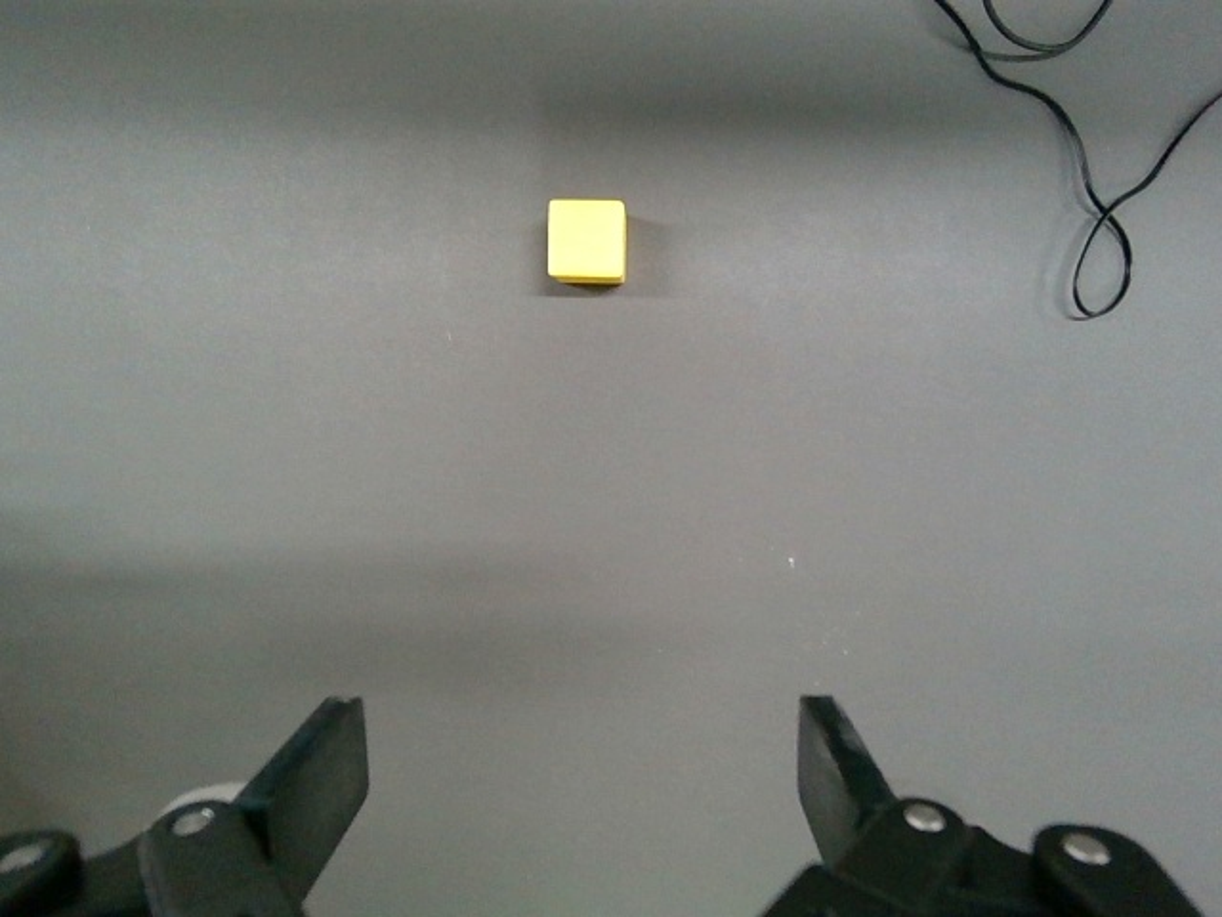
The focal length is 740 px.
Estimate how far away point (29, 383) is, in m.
0.572
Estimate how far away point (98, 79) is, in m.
0.536
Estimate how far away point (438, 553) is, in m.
0.576
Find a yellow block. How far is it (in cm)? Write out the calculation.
Location: (587, 230)
Opposite edges: (587, 201), (587, 283)
Span in the image = 283 - 201 = 82 px
Real span ≈ 5.3 cm
Distance from the camera = focal length * real span / span in the image = 740 * 5.3 / 82 = 47.8 cm
